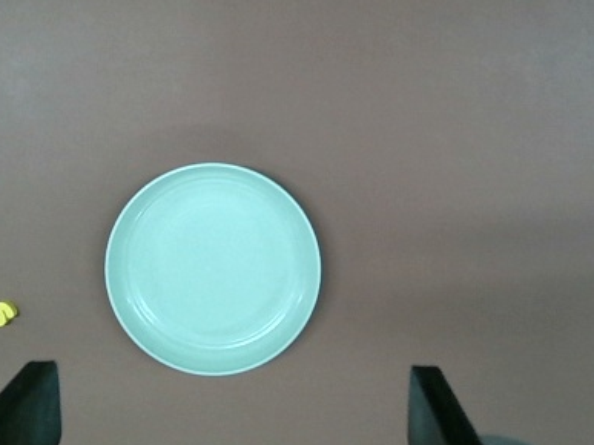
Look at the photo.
Question: Does aligning the hand with the pale mint-green round plate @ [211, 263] involve moving right?
Answer: no

Question: Compute the distance along the gripper's forward axis from the finger tips to the pale mint-green round plate.
Answer: approximately 39.6 cm

